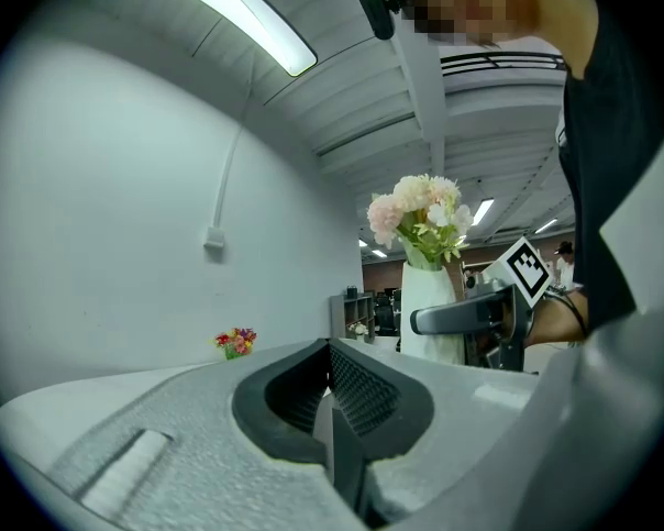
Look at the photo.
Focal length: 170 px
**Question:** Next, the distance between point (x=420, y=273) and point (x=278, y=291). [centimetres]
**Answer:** 98.1 centimetres

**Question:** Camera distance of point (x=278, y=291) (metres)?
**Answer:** 1.042 metres

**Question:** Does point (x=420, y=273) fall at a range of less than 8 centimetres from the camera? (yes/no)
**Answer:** no

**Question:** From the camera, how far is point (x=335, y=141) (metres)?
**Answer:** 1.525 metres

